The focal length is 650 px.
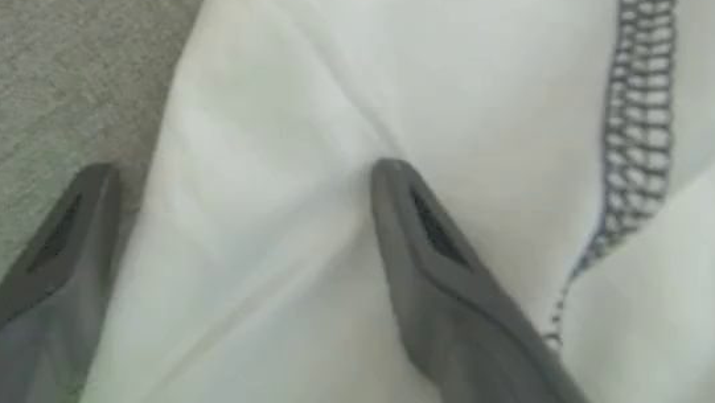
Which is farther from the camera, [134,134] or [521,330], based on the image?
[134,134]

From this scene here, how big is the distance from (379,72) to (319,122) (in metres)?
0.013

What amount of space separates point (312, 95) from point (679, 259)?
59mm

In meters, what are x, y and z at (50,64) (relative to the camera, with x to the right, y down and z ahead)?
(-0.053, -0.024, 0.105)

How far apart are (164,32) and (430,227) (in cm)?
5.5

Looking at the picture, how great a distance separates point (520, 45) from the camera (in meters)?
0.111

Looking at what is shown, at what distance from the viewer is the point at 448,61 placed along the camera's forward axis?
0.364 feet

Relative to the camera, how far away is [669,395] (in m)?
0.107

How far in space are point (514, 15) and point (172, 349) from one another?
7.6 cm

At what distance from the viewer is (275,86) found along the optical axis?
0.104 m

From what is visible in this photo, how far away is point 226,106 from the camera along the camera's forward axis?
102 millimetres

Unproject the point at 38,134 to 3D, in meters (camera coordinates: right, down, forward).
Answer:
(-0.055, -0.011, 0.105)

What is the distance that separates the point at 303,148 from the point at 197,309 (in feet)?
0.098

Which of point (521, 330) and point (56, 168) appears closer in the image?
point (521, 330)

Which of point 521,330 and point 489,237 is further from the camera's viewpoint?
point 489,237

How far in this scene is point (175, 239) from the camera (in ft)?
0.309

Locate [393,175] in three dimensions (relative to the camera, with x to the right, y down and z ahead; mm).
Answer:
(5, -4, 103)

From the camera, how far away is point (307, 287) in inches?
3.94

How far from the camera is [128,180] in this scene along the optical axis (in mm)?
106

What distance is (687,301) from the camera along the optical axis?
10.9 cm

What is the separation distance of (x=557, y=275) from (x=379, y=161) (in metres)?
0.030
